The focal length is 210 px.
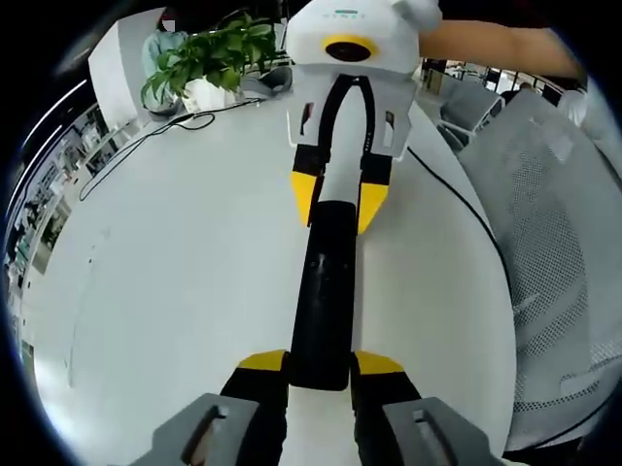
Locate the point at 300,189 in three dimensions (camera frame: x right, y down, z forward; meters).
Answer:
(-0.017, -0.047, 0.158)

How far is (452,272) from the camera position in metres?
0.167

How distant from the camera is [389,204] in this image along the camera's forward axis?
211 millimetres

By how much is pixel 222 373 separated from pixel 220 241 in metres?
0.126

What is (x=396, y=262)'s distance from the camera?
0.175m

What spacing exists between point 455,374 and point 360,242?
0.484 ft

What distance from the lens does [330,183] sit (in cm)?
23.0

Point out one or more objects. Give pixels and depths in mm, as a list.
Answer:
- long black plastic remote control (325,291): 133 mm
- desk (175,291): 160 mm
- round white bench (175,262): 177 mm

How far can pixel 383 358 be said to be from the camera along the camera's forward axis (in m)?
0.089

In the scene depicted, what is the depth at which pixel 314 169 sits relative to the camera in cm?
14.6

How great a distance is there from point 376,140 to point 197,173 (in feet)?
0.876

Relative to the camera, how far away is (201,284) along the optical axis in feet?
0.541

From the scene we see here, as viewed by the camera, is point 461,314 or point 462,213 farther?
point 462,213

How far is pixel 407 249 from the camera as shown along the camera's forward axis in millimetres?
181

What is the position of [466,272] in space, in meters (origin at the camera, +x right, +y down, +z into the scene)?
(0.142, 0.022, 0.166)

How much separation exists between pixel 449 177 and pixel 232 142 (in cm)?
35.8

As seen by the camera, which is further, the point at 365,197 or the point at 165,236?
the point at 165,236

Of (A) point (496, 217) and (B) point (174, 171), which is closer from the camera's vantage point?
(A) point (496, 217)
